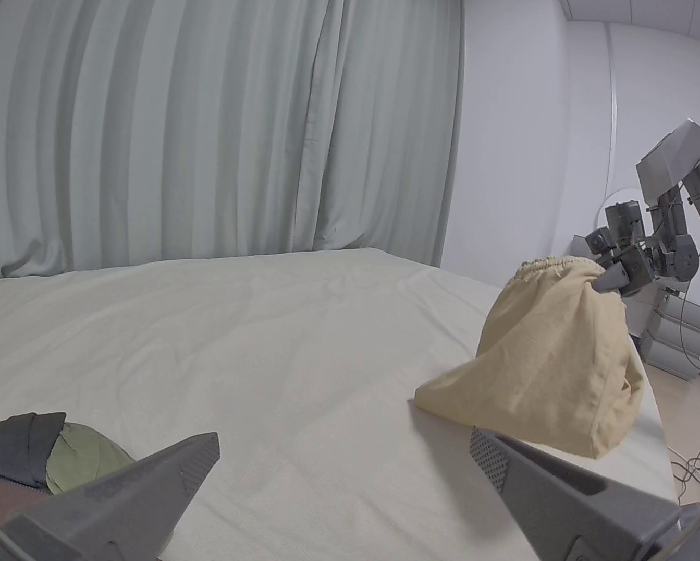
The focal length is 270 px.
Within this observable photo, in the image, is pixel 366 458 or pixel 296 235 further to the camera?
pixel 296 235

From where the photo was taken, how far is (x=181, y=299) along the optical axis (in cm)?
60.1

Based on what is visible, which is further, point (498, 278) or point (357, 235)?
point (498, 278)

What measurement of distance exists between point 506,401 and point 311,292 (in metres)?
0.607

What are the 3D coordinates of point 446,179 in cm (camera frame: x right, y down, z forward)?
(77.4, -81.7, 206.5)

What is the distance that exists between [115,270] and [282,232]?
779 millimetres

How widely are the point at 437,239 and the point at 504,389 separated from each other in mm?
2080

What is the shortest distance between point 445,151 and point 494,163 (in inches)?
16.00

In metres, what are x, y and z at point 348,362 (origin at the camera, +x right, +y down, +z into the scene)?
(-0.002, 0.136, 0.439)

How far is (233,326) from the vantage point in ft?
1.654

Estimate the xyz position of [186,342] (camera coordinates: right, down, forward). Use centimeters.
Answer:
(-28.6, 10.5, 42.0)

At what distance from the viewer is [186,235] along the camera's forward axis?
3.265 ft

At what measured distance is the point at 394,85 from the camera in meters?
1.451

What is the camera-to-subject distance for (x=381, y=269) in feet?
3.869

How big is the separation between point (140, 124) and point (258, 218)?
64.1 centimetres

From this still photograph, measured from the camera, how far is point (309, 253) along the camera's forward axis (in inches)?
53.72

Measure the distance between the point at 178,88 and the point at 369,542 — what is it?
1.320 meters

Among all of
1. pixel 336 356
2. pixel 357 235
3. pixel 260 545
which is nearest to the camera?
pixel 260 545

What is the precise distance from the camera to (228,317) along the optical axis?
0.540 m

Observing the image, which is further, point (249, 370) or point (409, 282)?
point (409, 282)

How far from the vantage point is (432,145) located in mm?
1851

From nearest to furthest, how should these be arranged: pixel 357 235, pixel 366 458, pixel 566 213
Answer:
pixel 366 458, pixel 357 235, pixel 566 213

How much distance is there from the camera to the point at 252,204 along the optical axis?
46.47 inches
